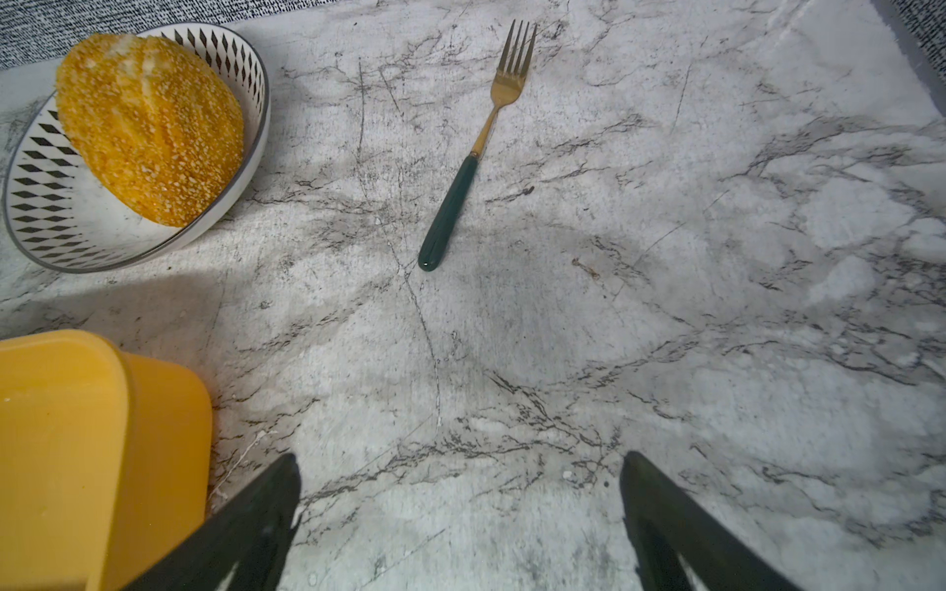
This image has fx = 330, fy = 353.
If the green-handled fork near column 476, row 148 slid steadily rightward across the picture while the seeded bread roll near column 149, row 121 stayed put, would their side-to-side gap shrink at first?
no

As the camera sees it, on which side, left or right, is the seeded bread roll near column 149, row 121 free to be touched without a sideways swipe also catching the green-handled fork near column 476, row 148?
left

